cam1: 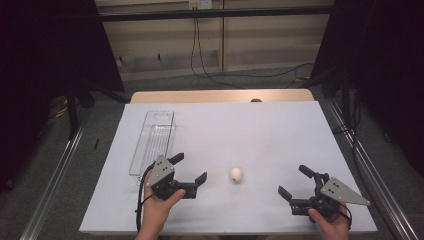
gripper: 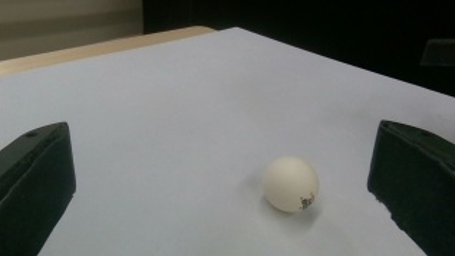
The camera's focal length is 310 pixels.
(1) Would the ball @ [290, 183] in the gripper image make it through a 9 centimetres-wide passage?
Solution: Yes
